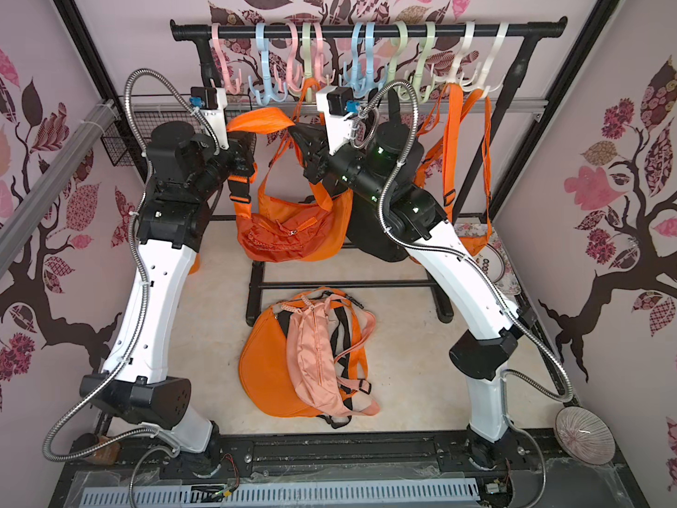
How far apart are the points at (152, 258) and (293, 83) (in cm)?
42.0
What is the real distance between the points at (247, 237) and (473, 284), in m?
0.482
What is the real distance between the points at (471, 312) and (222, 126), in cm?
47.2
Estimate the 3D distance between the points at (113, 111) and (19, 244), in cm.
44.9
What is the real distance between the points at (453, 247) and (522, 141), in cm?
77.8
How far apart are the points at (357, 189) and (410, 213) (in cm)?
9.4
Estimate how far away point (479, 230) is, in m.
1.190
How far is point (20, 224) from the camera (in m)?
0.607
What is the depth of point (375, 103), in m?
0.452
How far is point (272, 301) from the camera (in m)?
1.000
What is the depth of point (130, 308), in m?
0.429
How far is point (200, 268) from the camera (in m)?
1.097
